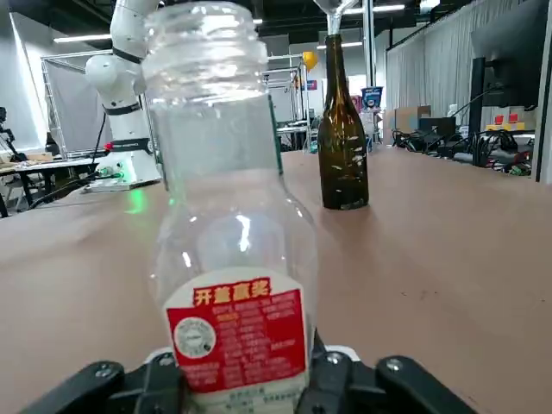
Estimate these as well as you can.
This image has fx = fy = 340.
Input: If I'm looking through this camera, how far away is the surface at <140, 12> in centimetres?
Output: 94
Input: quick check: the surface at <287, 240> or the surface at <361, 183> closer to cam?
Output: surface at <287, 240>
Input: Relative to the camera, is the surface at <178, 286> nearer than the surface at <522, 191>?
Output: Yes.
Input: Tell me how far into the scene the surface at <366, 221> sits, measured from the camera. Use centimetres.
Output: 52
Input: Along the viewing direction, how far away is the surface at <197, 48> in centimetres?
Output: 10
Input: How far apart are the surface at <522, 191> and the surface at <366, 221> in real space, point to point in centimetres?
Output: 31
Input: Not the pixel distance, the real one: how far is the surface at <140, 12> from the surface at <178, 286> in centimetres?
Output: 108
